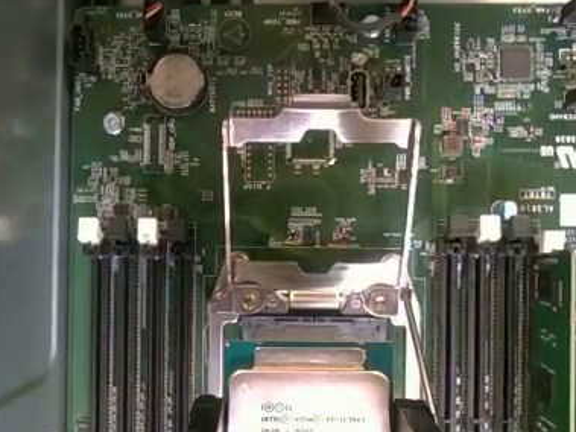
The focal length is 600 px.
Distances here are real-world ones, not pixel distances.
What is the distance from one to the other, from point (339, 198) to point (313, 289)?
34mm

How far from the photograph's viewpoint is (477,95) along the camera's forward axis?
22.0 centimetres

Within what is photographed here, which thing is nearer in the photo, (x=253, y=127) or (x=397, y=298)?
(x=253, y=127)

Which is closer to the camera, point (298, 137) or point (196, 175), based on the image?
point (298, 137)

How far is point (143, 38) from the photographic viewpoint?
22.1cm

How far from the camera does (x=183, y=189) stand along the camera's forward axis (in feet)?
0.72

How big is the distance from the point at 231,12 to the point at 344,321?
0.12 metres

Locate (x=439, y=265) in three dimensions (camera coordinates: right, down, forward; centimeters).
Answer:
(5.4, 1.8, 21.5)

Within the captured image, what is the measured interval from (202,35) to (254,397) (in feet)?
0.43

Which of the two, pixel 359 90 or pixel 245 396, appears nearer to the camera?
pixel 245 396

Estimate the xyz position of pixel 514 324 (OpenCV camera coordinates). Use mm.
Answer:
(80, 38, 213)

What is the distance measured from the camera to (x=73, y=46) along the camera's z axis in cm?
21.2

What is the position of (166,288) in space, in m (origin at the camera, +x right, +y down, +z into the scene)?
(-0.044, 0.026, 0.213)

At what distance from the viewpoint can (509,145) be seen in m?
0.22

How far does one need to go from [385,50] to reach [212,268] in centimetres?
10.1

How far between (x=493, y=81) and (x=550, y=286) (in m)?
0.08

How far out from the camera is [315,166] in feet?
0.72

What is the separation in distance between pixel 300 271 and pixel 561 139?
0.10 meters

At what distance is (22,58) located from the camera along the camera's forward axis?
0.18m

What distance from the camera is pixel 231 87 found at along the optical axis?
0.22m

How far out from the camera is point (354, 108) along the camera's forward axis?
0.604 ft
